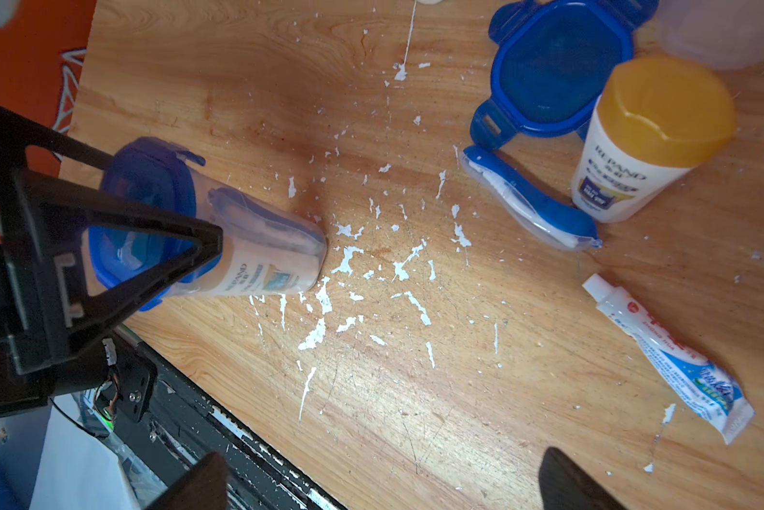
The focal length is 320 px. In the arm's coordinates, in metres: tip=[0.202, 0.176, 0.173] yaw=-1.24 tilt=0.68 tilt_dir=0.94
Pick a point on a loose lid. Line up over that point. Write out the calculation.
Loose lid: pixel (553, 71)
Where the gripper would land: (476, 373)
Offset right in the image: about 0.056 m
Offset up in the image: about 0.197 m
Image right, in the arm's axes = (cos(yaw), sin(yaw)) = (cos(-1.24), sin(-1.24)) = (0.325, -0.946)
Image up, in the arm's axes = (-sin(yaw), cos(yaw)) = (0.946, 0.325)
Move = offset right * image right + offset up * image up = 0.056 * (0.325, -0.946) + 0.197 * (0.946, 0.325) = (0.205, 0.011) m
New position = tip + move = (0.202, 0.176) + (0.205, 0.011) = (0.407, 0.187) m
Length of the move = sqrt(0.205^2 + 0.011^2) = 0.205 m
Lined up before the move (within 0.02 m)? 0.205 >= 0.02, so no
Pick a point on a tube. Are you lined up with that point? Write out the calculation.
Tube: pixel (668, 362)
Where the gripper would land: (476, 373)
Offset right in the image: about 0.107 m
Offset up in the image: about 0.016 m
Image right, in the arm's axes = (cos(yaw), sin(yaw)) = (cos(-1.24), sin(-1.24)) = (0.325, -0.946)
Image up, in the arm's axes = (-sin(yaw), cos(yaw)) = (0.946, 0.325)
Move = offset right * image right + offset up * image up = 0.107 * (0.325, -0.946) + 0.016 * (0.946, 0.325) = (0.050, -0.096) m
New position = tip + move = (0.202, 0.176) + (0.050, -0.096) = (0.252, 0.080) m
Length of the move = sqrt(0.050^2 + (-0.096)^2) = 0.108 m
Lined up (within 0.02 m)? 0.108 >= 0.02, so no
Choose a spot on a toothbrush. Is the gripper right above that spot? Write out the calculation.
Toothbrush: pixel (528, 201)
Where the gripper would land: (476, 373)
Offset right in the image: about 0.038 m
Offset up in the image: about 0.111 m
Image right, in the arm's axes = (cos(yaw), sin(yaw)) = (cos(-1.24), sin(-1.24)) = (0.325, -0.946)
Image up, in the arm's axes = (-sin(yaw), cos(yaw)) = (0.946, 0.325)
Move = offset right * image right + offset up * image up = 0.038 * (0.325, -0.946) + 0.111 * (0.946, 0.325) = (0.117, 0.000) m
New position = tip + move = (0.202, 0.176) + (0.117, 0.000) = (0.319, 0.176) m
Length of the move = sqrt(0.117^2 + 0.000^2) = 0.117 m
Lined up (within 0.02 m)? 0.117 >= 0.02, so no
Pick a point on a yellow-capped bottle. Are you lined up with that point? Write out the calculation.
Yellow-capped bottle: pixel (643, 136)
Where the gripper would land: (476, 373)
Offset right in the image: about 0.076 m
Offset up in the image: about 0.099 m
Image right, in the arm's axes = (cos(yaw), sin(yaw)) = (cos(-1.24), sin(-1.24)) = (0.325, -0.946)
Image up, in the arm's axes = (-sin(yaw), cos(yaw)) = (0.946, 0.325)
Move = offset right * image right + offset up * image up = 0.076 * (0.325, -0.946) + 0.099 * (0.946, 0.325) = (0.118, -0.040) m
New position = tip + move = (0.202, 0.176) + (0.118, -0.040) = (0.320, 0.136) m
Length of the move = sqrt(0.118^2 + (-0.040)^2) = 0.125 m
Lined up (within 0.02 m)? 0.125 >= 0.02, so no
